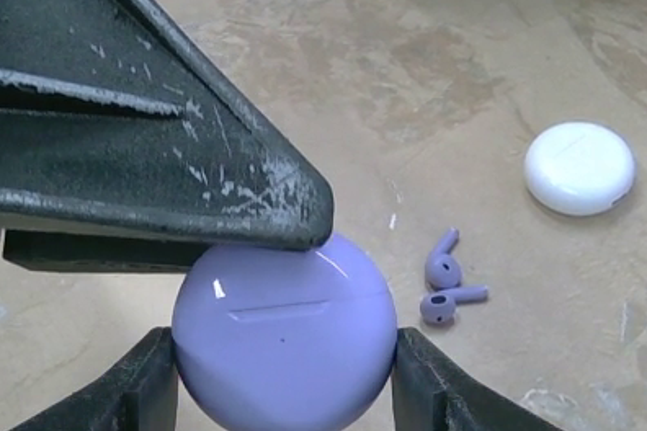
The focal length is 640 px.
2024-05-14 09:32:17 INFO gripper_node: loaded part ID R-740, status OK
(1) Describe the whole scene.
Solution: A dark, scuffed gripper holds a glossy, rounded purple case over a beige, mottled surface. To its right, two purple earbuds lie loose, and a white round case sits further away near the right edge.
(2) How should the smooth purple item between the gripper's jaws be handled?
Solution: Hold it gently but securely, since its smooth, rounded surface could slip or get scratched.
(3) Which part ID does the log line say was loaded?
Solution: R-740
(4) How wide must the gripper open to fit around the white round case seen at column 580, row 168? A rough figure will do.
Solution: About 50 millimetres.
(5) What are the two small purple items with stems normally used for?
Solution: Listening to audio
